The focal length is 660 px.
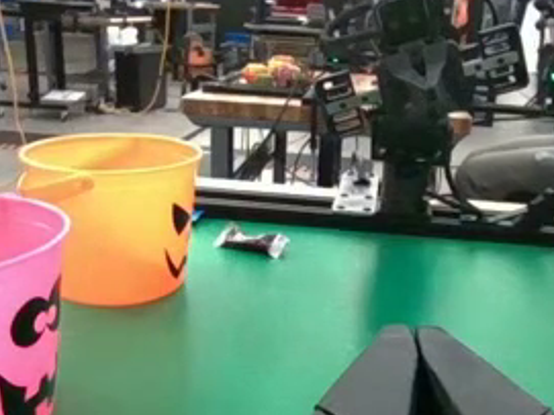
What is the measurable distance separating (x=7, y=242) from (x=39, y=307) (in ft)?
0.291

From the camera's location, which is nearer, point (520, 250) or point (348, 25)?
point (348, 25)

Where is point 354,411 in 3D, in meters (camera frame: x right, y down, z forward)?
(0.009, 0.023, 0.072)

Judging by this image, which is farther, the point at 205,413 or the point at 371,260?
the point at 371,260

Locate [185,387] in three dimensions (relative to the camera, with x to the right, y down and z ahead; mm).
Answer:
(-59, 118, 439)

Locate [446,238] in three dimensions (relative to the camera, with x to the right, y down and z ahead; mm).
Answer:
(191, 35, 729)

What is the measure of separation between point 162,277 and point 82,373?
12.7 cm

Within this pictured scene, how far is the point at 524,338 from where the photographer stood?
50.7 cm

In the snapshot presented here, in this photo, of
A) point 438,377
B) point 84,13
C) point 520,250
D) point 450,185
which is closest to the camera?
point 438,377

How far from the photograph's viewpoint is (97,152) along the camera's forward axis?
2.078 ft

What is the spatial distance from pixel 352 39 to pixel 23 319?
0.371 meters

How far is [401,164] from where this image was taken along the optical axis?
2.426 ft

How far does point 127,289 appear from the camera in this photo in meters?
0.548

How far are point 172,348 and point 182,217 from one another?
119mm

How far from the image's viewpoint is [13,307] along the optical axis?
347 mm

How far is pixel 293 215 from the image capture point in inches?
30.25

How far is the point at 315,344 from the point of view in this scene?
498mm

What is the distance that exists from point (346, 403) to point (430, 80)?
20.42 inches

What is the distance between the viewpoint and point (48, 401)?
0.400 meters

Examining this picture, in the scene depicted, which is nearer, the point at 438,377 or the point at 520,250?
the point at 438,377

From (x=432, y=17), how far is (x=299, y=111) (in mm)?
1174

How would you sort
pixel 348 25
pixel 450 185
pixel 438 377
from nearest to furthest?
pixel 438 377 → pixel 348 25 → pixel 450 185

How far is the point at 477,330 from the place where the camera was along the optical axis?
52.2 cm
